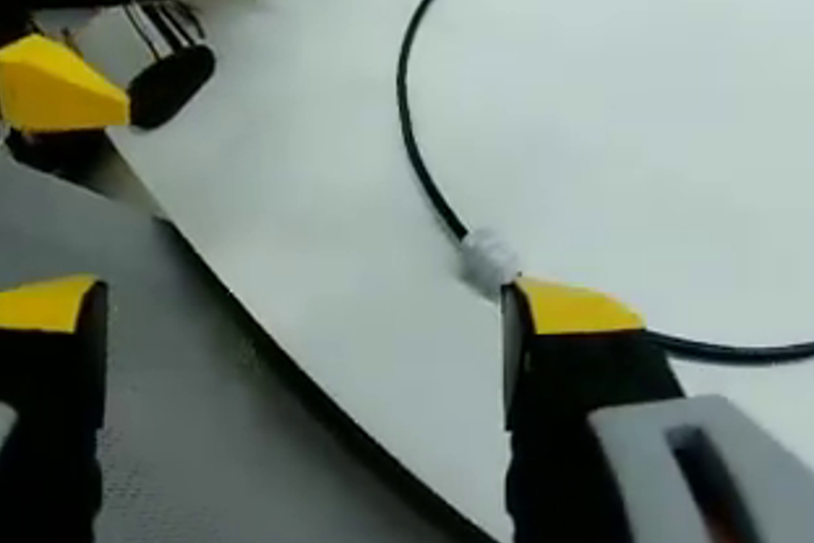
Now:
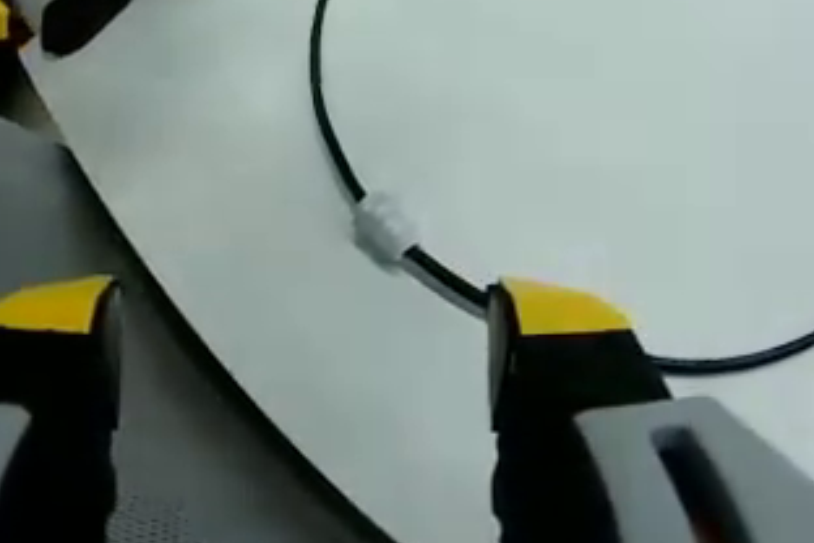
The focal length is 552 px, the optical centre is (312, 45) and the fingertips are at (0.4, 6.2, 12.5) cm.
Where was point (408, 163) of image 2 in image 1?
[506, 198]
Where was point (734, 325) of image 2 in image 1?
[808, 311]
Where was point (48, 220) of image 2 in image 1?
[155, 290]
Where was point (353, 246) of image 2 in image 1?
[458, 282]
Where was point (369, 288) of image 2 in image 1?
[474, 319]
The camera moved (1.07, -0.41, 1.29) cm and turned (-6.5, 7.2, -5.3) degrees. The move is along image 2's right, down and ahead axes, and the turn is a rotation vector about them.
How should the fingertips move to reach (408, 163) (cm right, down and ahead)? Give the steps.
Same point in image 1: (506, 198)
Lens distortion: too large to triangulate
Depth by eye ≈ 27.1 cm
Right of the camera = (x - centre x) × depth / focal length = (408 - 312) × 27.1 / 552 = 4.7 cm
Down from the camera = (y - centre y) × depth / focal length = (163 - 45) × 27.1 / 552 = 5.8 cm
From the fingertips = (right, down, depth) - fingertips = (4.7, 5.8, 27.1) - (0.4, 6.2, 12.5) = (4.3, -0.4, 14.6) cm
Between the fingers? no
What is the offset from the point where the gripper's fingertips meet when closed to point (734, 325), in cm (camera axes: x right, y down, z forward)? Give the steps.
Same point in image 1: (808, 311)
Lens distortion: too large to triangulate
Depth by eye ≈ 15.1 cm
Right of the camera ≈ 16.9 cm
Down from the camera ≈ 11.3 cm
From the fingertips = (right, down, depth) - fingertips = (16.9, 11.3, 15.1) - (0.4, 6.2, 12.5) = (16.5, 5.1, 2.6) cm
Between the fingers? no
